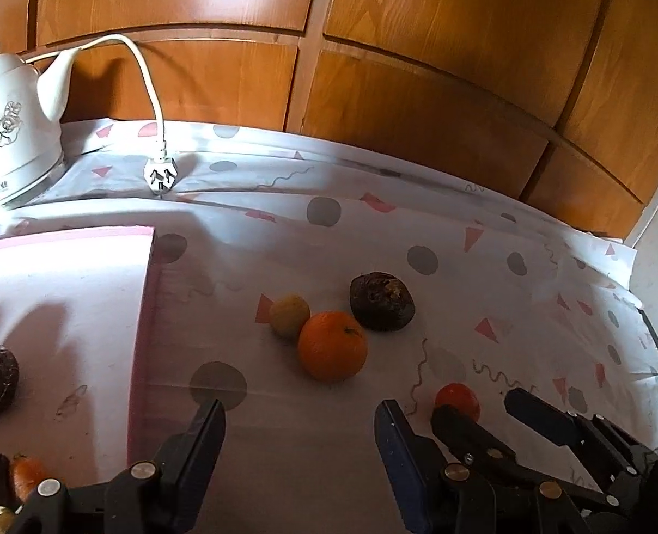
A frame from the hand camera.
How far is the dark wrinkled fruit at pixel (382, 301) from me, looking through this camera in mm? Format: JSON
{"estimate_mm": 220}

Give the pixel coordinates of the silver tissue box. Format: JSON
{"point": null}

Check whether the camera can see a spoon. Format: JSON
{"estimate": false}

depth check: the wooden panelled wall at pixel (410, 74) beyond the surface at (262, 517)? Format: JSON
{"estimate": true}

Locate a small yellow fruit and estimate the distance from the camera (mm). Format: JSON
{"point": [289, 316], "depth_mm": 190}

